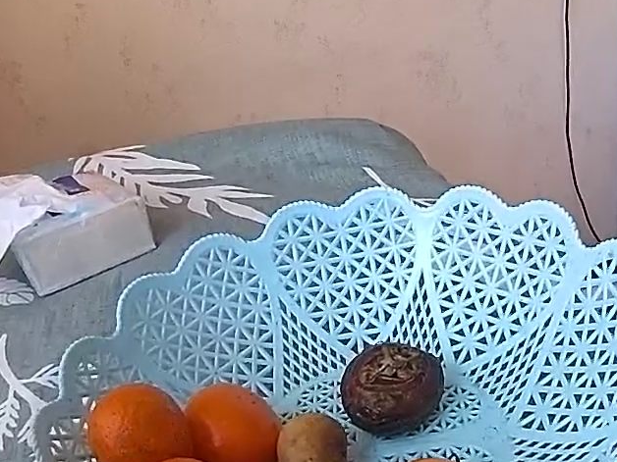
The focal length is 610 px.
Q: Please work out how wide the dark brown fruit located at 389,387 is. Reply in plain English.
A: I'd put it at 3.8 centimetres.
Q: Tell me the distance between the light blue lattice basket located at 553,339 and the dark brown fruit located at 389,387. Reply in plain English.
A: Looks like 6.7 centimetres.
